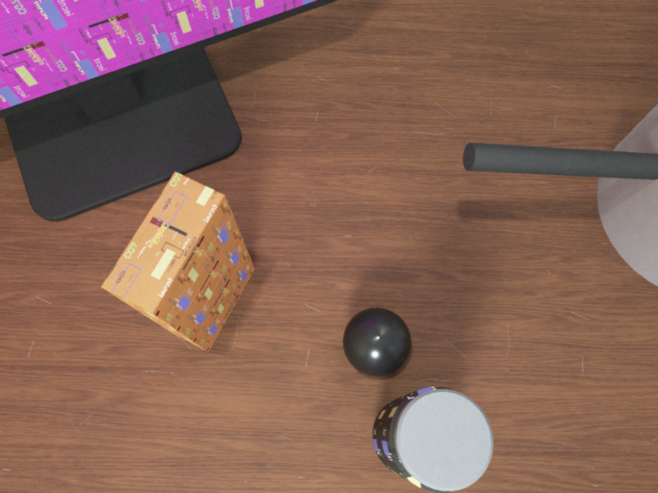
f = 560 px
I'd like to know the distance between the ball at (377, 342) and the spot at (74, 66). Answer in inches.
Around 14.0 inches.
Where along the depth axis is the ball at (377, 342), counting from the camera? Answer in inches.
About 18.2 inches.
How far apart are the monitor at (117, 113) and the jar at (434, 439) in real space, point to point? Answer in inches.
Roughly 17.7 inches.
